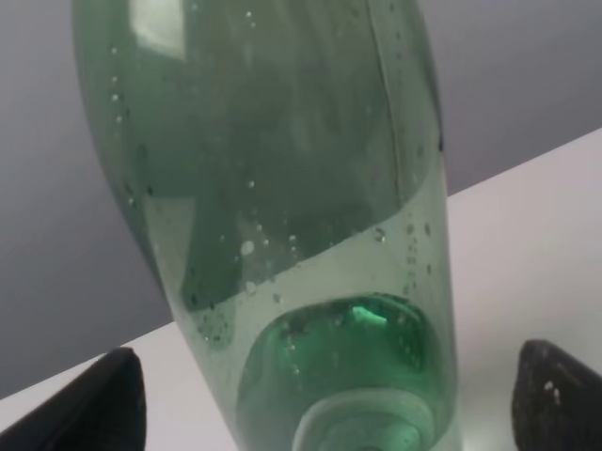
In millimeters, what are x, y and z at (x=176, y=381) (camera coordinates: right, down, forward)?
(-58, 75, 271)

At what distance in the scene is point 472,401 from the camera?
0.23 meters

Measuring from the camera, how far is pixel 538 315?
256 millimetres

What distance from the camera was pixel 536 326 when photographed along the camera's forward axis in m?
0.25

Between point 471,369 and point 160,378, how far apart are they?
14.3cm

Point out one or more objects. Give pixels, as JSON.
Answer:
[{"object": "bottle", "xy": [282, 187]}]

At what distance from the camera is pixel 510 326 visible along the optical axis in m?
0.25

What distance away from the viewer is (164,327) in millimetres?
308

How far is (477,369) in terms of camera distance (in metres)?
0.24

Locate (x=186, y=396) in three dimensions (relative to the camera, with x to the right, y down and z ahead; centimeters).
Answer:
(-5.1, 7.9, 26.2)

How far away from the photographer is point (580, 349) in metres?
0.23

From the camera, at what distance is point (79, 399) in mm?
86
